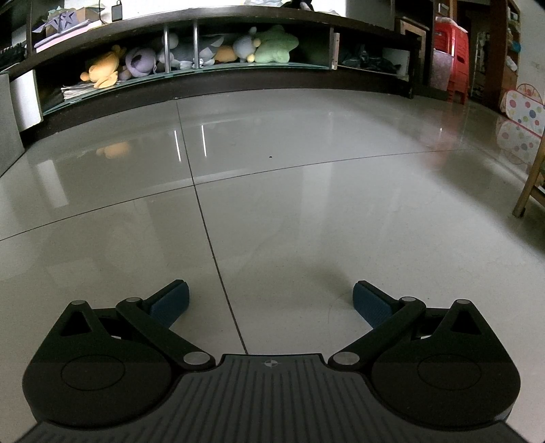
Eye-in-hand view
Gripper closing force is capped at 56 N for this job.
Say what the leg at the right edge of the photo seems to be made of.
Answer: Light brown wood
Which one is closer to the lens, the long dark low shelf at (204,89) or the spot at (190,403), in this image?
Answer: the spot at (190,403)
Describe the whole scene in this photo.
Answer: A gripper with two black jaws points across a shiny, pale grey floor in an indoor room. Along the far side is a low dark unit holding plush toys and other items. At the right are a red object in the background and part of a wooden-legged piece of furniture with a patterned, rounded panel.
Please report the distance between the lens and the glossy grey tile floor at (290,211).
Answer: 242 millimeters
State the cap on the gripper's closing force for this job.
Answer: The closing force is capped at 56 N.
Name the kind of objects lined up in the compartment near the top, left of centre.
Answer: They look like a row of colourful soft plush toys.
